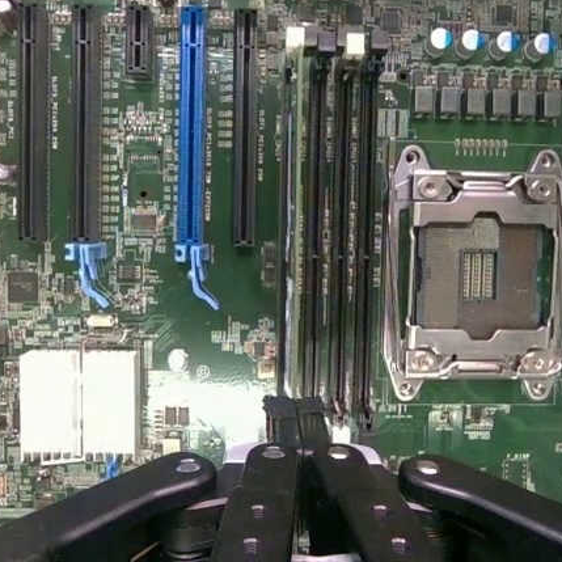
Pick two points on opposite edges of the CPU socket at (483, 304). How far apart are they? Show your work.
Physical size ≈ 8.3 cm
Edge pixels: (483, 172), (483, 377)
Size in pixels = 377 − 172 = 205 px
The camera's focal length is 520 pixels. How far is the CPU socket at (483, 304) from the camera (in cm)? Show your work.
Distance from the camera = focal length × physical size ÷ size in pixels = 520 × 8.3 ÷ 205 = 21.1 cm
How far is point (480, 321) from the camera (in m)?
0.21
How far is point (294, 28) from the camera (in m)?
0.19
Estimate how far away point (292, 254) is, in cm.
20.6
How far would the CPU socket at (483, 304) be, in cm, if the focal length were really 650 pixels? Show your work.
Distance from the camera = focal length × physical size ÷ size in pixels = 650 × 8.3 ÷ 205 = 26.3 cm
